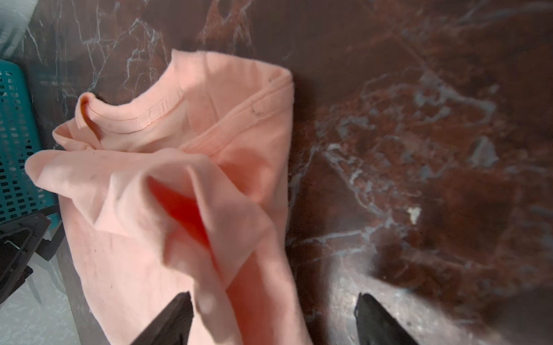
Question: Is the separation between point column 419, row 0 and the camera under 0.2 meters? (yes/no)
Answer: yes

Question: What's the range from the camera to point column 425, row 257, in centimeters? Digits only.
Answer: 9.2

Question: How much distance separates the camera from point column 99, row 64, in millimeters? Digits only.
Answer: 223

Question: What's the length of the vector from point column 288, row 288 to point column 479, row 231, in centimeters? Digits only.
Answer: 8.1

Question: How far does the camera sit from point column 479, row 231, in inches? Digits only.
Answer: 3.2

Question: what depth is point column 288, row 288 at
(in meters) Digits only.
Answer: 0.115

